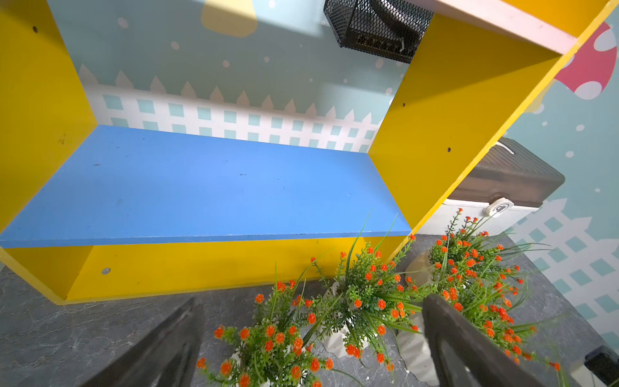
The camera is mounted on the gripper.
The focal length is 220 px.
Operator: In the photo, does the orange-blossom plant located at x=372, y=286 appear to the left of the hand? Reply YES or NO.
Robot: NO
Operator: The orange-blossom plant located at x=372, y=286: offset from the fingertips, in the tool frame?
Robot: right: 7.2 cm, down: 12.8 cm, forward: 11.8 cm
